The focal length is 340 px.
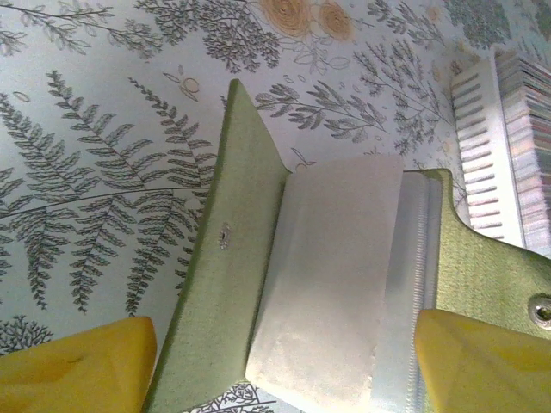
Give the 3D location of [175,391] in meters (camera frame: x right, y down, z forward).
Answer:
(-0.025, 0.044, 0.080)

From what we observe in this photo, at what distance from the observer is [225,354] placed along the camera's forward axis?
10.7 centimetres

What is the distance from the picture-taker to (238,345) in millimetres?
118

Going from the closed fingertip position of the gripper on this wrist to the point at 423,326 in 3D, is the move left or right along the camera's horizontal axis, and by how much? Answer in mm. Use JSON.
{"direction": "right", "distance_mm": 37}

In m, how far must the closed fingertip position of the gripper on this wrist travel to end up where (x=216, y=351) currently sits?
0.023

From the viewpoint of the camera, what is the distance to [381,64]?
251mm

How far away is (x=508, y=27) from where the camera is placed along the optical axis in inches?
16.21

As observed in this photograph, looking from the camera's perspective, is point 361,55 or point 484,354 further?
point 361,55

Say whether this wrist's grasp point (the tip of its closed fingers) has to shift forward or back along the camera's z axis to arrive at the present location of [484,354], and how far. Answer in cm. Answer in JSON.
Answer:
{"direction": "back", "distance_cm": 2.8}

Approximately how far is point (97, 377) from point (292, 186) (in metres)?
0.102

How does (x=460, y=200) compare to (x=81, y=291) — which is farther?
(x=460, y=200)

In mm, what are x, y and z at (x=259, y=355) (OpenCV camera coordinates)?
(-7, 57, 128)

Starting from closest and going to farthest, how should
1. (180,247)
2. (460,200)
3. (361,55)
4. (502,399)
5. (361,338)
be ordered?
(502,399) < (361,338) < (180,247) < (361,55) < (460,200)

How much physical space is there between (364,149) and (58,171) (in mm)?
173

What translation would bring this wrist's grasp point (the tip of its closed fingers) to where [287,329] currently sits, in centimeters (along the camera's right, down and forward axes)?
(0.1, 1.2, 3.4)

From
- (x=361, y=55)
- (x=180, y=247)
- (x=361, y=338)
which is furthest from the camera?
(x=361, y=55)

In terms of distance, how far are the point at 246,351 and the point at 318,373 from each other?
0.028 meters

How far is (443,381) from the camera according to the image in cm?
8.0

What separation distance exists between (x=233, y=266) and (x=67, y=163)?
7.9cm

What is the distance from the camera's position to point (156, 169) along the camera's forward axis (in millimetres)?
146

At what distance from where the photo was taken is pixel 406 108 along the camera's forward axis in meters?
0.259

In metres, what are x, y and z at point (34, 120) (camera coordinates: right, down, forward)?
(-0.091, -0.032, 0.124)

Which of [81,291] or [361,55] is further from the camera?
[361,55]

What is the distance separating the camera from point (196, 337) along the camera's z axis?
87mm

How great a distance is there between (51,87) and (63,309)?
8.4cm

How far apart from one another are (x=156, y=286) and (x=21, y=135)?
75 mm

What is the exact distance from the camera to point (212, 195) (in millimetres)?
88
